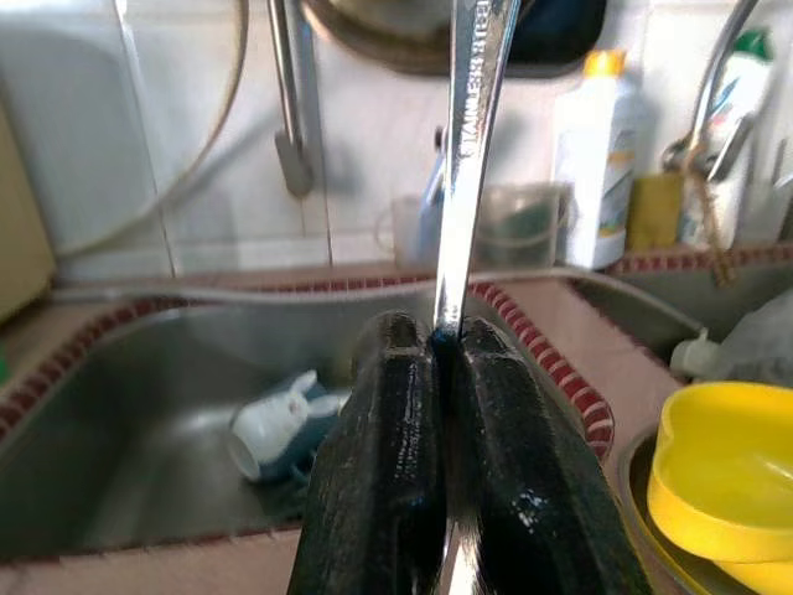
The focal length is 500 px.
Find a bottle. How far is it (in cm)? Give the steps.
Location: (596, 117)
Endpoints: (594, 268), (599, 51)
Size in the image = sqrt((599 - 594)^2 + (268 - 51)^2) = 217 px
True size: about 22.3 cm
Depth = focal length * true size / size in the image = 500 * 22.3 / 217 = 51.4 cm
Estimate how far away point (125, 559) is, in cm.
23.1
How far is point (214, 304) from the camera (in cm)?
52.8
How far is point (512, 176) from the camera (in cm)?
60.4
